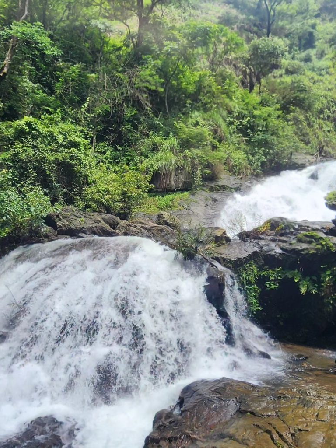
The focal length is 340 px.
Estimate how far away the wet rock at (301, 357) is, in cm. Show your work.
Opposite edges: (291, 357), (308, 357)
Actual span ≈ 39.4 cm
Span in the image = 308 − 291 = 17 px
Distance = focal length × actual span ÷ span in the image = 340 × 39.4 ÷ 17 = 788.0 cm
